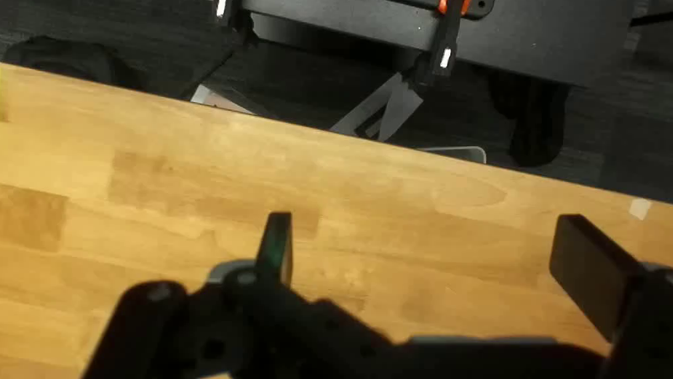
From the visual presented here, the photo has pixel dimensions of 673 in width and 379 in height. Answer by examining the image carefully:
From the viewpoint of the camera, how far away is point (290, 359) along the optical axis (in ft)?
0.309

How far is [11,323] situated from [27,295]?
0.046 metres

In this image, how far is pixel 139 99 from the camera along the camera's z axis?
0.605 meters

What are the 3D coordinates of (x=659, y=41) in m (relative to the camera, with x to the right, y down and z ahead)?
(0.852, -0.393, 1.293)

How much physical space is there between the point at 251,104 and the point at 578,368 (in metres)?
1.244

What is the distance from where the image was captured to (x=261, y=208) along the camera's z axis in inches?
24.67

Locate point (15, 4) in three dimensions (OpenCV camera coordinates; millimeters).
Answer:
(-875, -504, 1306)

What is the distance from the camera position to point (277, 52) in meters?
1.306

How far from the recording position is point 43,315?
652mm

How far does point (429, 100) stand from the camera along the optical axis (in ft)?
4.368

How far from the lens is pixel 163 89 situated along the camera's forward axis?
4.367ft

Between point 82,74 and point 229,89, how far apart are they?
1.182 feet

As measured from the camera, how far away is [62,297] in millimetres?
648

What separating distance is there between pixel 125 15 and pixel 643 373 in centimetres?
146.5

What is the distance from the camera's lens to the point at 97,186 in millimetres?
624

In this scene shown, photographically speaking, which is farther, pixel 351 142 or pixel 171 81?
pixel 171 81

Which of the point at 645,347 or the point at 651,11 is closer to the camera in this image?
the point at 645,347

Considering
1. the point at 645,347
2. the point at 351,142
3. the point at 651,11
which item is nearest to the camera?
the point at 645,347

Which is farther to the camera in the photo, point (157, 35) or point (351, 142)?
point (157, 35)

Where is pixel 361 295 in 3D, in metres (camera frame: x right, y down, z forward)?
(0.032, 0.138, 0.645)

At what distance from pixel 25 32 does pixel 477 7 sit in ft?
4.251

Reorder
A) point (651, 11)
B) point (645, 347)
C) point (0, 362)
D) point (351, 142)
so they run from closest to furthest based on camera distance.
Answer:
point (645, 347) < point (351, 142) < point (0, 362) < point (651, 11)

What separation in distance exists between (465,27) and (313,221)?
0.971 feet
